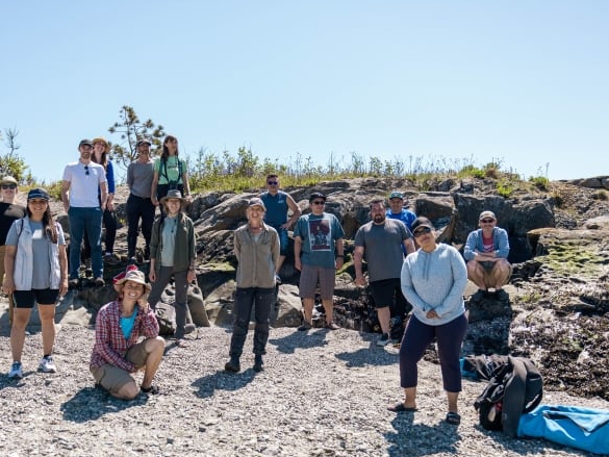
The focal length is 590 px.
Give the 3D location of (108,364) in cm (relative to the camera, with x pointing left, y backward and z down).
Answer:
(202, -601, 140)

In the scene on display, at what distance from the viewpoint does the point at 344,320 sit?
1041cm

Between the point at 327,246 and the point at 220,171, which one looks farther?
the point at 220,171

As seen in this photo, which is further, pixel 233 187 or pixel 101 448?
pixel 233 187

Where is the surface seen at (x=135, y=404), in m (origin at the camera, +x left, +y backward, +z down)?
(1.67, -5.82, 1.74)

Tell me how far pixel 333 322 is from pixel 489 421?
471 centimetres

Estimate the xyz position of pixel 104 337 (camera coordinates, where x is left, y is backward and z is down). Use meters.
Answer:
(2.07, -6.04, 1.13)

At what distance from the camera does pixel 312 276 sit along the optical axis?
9.43m

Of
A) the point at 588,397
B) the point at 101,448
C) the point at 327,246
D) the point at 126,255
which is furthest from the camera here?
the point at 126,255

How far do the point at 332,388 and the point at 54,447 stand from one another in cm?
316

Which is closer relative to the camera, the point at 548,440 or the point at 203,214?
the point at 548,440

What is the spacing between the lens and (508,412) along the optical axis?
559cm

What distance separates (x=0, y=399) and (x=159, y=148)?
668 inches

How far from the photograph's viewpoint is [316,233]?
30.9 feet

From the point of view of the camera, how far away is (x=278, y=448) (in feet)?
16.8

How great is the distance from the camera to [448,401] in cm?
619

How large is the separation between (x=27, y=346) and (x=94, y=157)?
345 centimetres

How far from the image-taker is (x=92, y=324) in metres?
9.39

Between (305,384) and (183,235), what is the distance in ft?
9.13

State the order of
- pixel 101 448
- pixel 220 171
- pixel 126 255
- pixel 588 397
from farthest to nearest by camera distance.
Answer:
1. pixel 220 171
2. pixel 126 255
3. pixel 588 397
4. pixel 101 448

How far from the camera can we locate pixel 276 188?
10.1 metres

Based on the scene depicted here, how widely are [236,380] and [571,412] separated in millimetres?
3505

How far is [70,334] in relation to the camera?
8.61 meters
